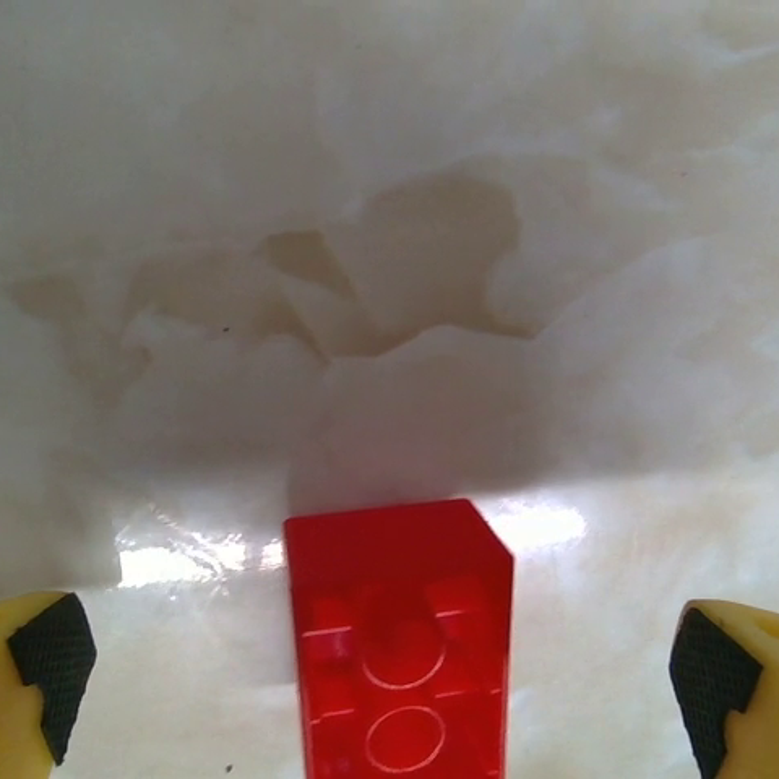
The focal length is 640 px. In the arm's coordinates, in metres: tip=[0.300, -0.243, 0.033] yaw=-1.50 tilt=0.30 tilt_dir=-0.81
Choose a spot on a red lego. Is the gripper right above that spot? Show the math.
Red lego: pixel (401, 588)
Where the gripper would land: (379, 627)
Error right in the image ≈ 0.003 m
Error up in the image ≈ 0.008 m
Image right, in the arm's axes = (cos(yaw), sin(yaw)) = (cos(-1.50), sin(-1.50)) = (0.071, -0.997)
Image up, in the arm's axes = (-sin(yaw), cos(yaw)) = (0.997, 0.071)
Move = error right · image right + error up · image up = 0.003 · (0.071, -0.997) + 0.008 · (0.997, 0.071) = (0.008, -0.002) m
Target = tip + move = (0.300, -0.243) + (0.008, -0.002) = (0.308, -0.245) m
Length of the move = √(0.008² + (-0.002)²) = 0.008 m
Lined up (within 0.02 m)? 0.008 < 0.02, so yes
